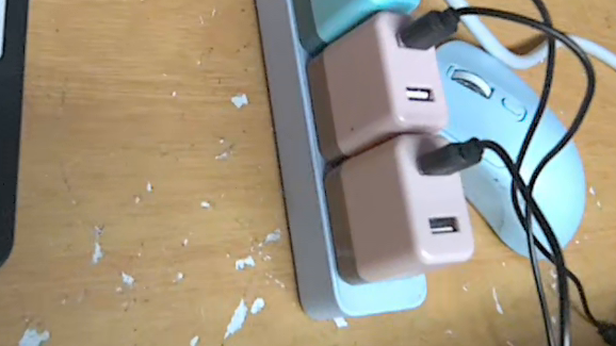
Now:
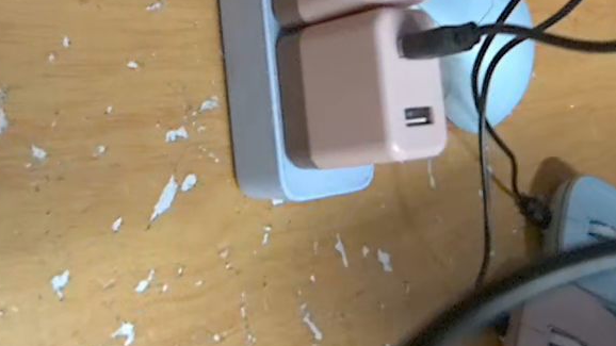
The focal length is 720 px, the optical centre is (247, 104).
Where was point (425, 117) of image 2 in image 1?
[451, 226]
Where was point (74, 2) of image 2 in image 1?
[154, 155]
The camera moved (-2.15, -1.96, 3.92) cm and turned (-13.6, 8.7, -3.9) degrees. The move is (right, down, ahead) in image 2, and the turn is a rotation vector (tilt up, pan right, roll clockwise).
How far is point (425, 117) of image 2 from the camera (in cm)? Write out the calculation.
Match in image 1: (451, 226)
Lens distortion: small, but non-square pixels can throw off triangulation
Estimated depth ≈ 20.6 cm
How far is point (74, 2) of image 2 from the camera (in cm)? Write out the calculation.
Match in image 1: (154, 155)
Lens distortion: small, but non-square pixels can throw off triangulation
Estimated depth ≈ 21.9 cm
